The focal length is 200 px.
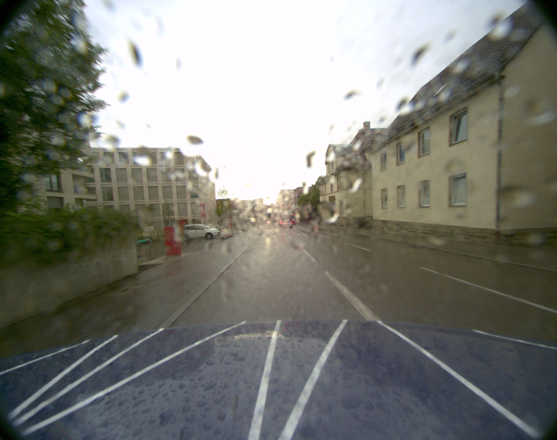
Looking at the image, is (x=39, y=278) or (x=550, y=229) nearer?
(x=39, y=278)

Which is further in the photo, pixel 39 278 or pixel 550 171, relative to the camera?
pixel 550 171

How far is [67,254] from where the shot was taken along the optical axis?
3832 millimetres

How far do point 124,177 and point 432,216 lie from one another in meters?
51.2

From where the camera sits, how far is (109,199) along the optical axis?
49.4m

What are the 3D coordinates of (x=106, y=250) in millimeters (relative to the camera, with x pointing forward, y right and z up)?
(4836, -4290, -697)

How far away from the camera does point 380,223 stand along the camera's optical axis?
16646mm

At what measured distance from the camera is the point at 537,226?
25.8 ft

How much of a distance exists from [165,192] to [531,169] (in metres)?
50.4

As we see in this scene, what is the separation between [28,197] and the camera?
4.60 meters

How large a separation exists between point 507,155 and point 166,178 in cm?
4995

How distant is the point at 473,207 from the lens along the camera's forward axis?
29.3 ft

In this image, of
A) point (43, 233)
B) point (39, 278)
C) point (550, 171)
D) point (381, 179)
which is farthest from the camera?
point (381, 179)

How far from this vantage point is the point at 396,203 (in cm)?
1444

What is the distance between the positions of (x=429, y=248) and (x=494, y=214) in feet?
8.79

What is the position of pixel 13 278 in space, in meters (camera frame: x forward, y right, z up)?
(3.13, -4.26, -0.90)

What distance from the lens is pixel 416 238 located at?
12.0 metres

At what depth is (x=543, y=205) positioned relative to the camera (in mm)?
7809

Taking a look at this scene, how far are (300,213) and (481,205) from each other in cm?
5648

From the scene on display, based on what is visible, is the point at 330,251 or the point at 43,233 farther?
the point at 330,251

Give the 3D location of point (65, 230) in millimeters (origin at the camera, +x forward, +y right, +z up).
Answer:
(4334, -4748, -190)

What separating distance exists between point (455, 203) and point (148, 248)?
15.4 m

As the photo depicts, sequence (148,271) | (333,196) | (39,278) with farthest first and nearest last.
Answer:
(333,196) → (148,271) → (39,278)
